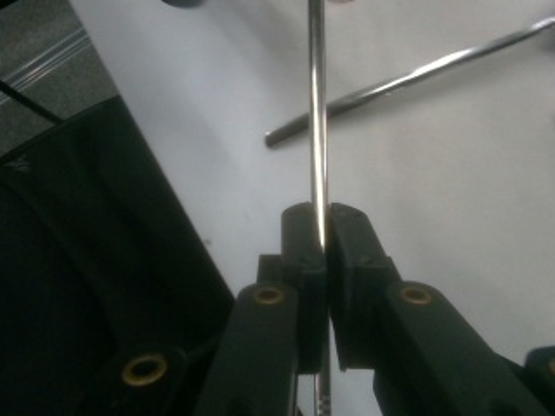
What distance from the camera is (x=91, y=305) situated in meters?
0.216

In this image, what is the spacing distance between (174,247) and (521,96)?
0.660 feet

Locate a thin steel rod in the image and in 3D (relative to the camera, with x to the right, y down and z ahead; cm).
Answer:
(318, 111), at (1.1, -2.5, 9.9)

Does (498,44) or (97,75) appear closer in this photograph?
(498,44)

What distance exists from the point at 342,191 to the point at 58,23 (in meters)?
1.379

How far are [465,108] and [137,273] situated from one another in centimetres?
19.8

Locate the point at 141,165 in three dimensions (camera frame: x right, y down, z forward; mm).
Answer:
(-96, -30, 269)

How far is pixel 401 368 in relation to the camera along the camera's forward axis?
0.059m

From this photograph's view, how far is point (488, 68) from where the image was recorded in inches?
6.50

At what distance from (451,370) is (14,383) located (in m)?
0.223

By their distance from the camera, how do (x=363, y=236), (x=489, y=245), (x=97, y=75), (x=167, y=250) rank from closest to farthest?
1. (x=363, y=236)
2. (x=489, y=245)
3. (x=167, y=250)
4. (x=97, y=75)

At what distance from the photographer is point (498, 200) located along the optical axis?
0.146m

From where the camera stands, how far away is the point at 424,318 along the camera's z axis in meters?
0.061

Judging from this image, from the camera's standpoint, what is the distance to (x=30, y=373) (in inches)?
7.64

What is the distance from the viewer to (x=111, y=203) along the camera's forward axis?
259 millimetres

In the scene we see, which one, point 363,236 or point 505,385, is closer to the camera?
point 505,385

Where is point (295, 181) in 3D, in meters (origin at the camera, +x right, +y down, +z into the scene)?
(0.008, -0.012, 0.166)

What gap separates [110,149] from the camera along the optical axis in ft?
0.925
